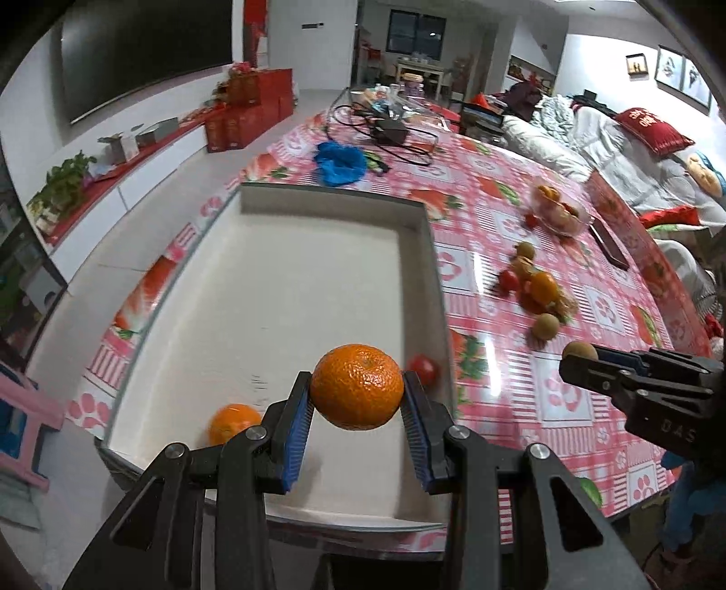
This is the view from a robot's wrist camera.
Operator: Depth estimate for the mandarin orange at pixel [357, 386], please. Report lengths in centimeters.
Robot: It's 9.7 cm away.
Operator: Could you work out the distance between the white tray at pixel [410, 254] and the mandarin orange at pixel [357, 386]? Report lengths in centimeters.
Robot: ~20.1 cm
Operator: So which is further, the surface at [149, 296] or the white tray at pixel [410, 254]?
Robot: The white tray at pixel [410, 254] is more distant.
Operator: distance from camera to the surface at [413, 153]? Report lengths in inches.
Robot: I'd say 18.5 in.
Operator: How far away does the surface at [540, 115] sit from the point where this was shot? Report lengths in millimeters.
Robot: Maybe 1723 mm.
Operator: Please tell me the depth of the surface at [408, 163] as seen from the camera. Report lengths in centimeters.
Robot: Close to 42.8 cm.
